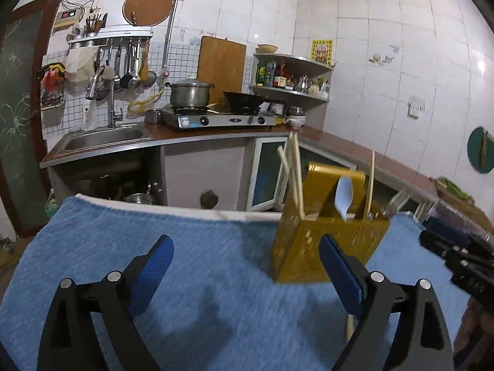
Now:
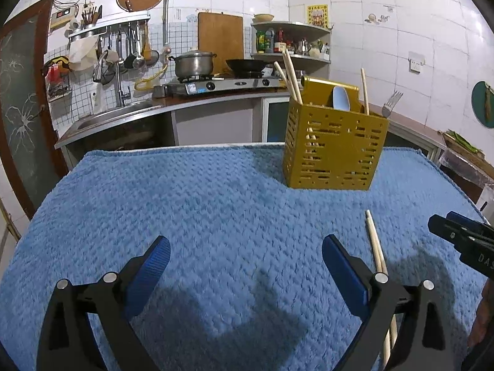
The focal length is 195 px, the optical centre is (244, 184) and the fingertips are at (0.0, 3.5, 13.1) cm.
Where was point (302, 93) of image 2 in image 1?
[305, 187]
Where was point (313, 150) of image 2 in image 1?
[307, 250]
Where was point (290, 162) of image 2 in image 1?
[280, 255]
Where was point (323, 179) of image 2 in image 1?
[312, 273]
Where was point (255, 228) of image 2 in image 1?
[237, 334]
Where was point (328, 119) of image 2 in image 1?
[328, 229]
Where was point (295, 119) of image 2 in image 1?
[293, 223]
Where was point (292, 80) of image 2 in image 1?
[296, 175]
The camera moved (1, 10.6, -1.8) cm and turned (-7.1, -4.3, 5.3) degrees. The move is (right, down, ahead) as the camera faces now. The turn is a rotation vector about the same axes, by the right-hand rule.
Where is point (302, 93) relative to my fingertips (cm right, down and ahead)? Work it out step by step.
In image 1: (305, 187)
Lens distortion: too large to triangulate
Depth ≈ 28.2 cm
Right of the camera ≈ 9.4 cm
Down from the camera ≈ -14.7 cm
Offset = (right, down, depth) − fingertips = (9.4, -14.7, 28.2) − (0.0, 3.5, 13.1) = (9.4, -18.2, 15.1) cm
Would closing now pinch that exact spot? no
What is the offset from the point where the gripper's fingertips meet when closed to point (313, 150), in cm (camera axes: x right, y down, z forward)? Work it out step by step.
In image 1: (307, 250)
Lens distortion: too large to triangulate
Depth ≈ 26.4 cm
Right of the camera ≈ 9.9 cm
Down from the camera ≈ -4.9 cm
Offset = (right, down, depth) − fingertips = (9.9, -4.9, 26.4) − (0.0, 3.5, 13.1) = (9.9, -8.4, 13.3) cm
Would closing now pinch that exact spot? no
